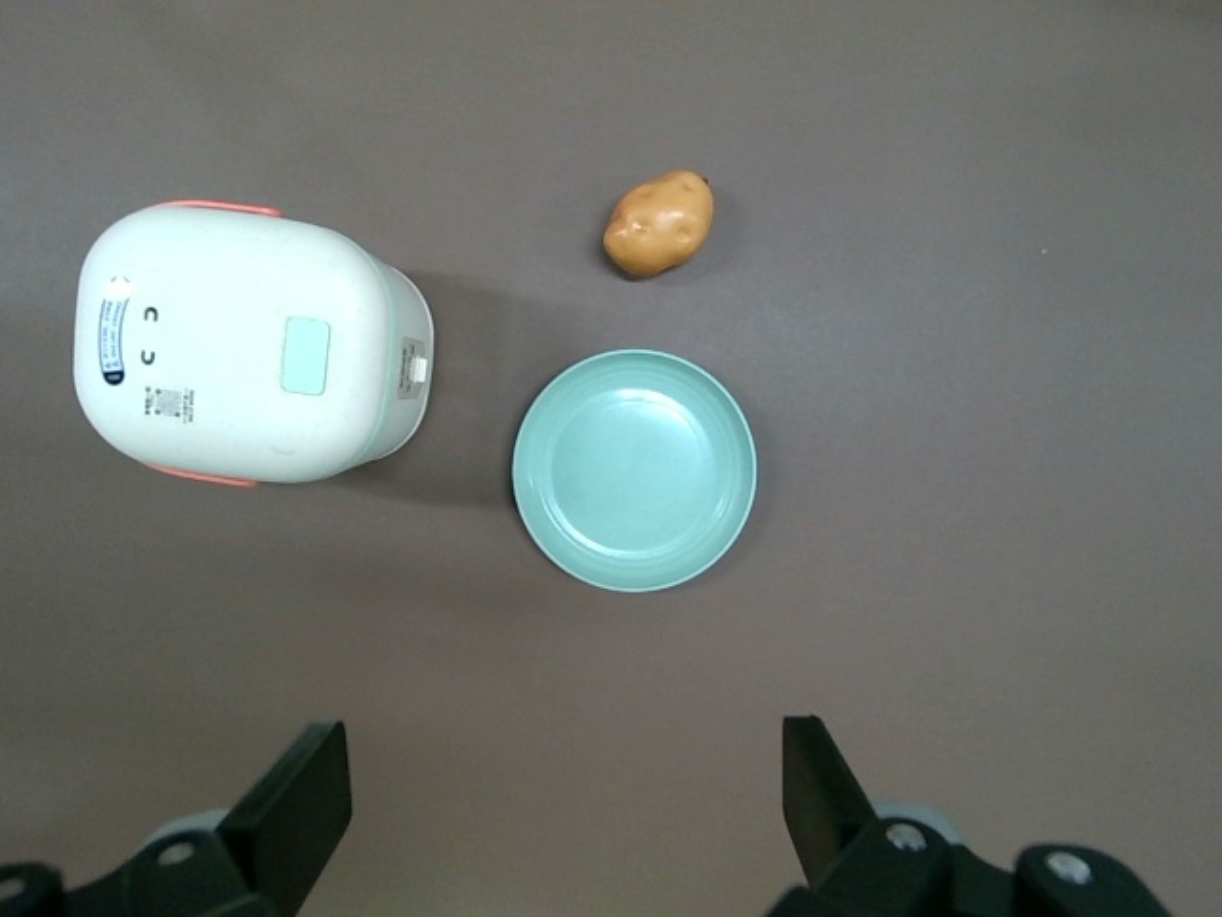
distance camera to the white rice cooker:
43.2 cm
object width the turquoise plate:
19.7 cm
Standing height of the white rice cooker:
18.6 cm
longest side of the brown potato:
9.2 cm
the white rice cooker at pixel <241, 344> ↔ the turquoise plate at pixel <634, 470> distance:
31.0 cm
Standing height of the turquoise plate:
1.8 cm
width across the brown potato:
6.4 cm
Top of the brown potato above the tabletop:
5.4 cm
